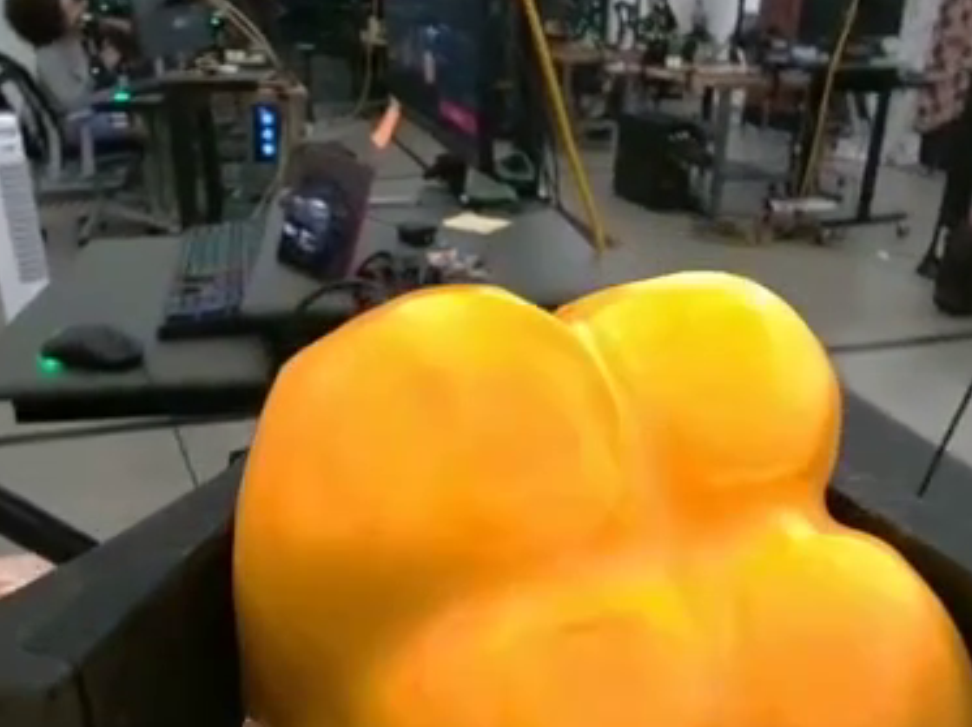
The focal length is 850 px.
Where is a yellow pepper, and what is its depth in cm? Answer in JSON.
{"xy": [592, 556], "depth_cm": 7.4}
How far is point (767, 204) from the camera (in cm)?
488.8
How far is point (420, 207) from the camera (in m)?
1.328
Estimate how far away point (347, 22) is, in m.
4.890
